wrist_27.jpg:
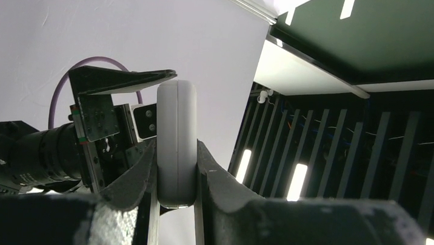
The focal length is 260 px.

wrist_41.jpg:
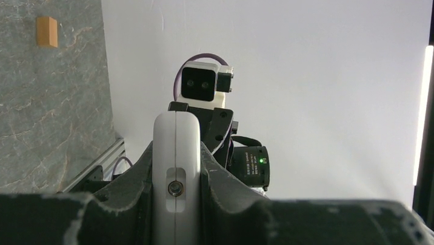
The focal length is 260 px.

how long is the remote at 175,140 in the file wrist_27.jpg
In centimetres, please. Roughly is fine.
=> I'd put the remote at 175,140 in the file wrist_27.jpg at 5 cm.
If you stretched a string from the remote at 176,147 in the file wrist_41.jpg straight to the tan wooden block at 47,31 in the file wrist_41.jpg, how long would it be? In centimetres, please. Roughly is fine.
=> About 46 cm.
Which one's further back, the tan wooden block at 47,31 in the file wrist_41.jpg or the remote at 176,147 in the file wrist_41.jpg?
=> I think the tan wooden block.
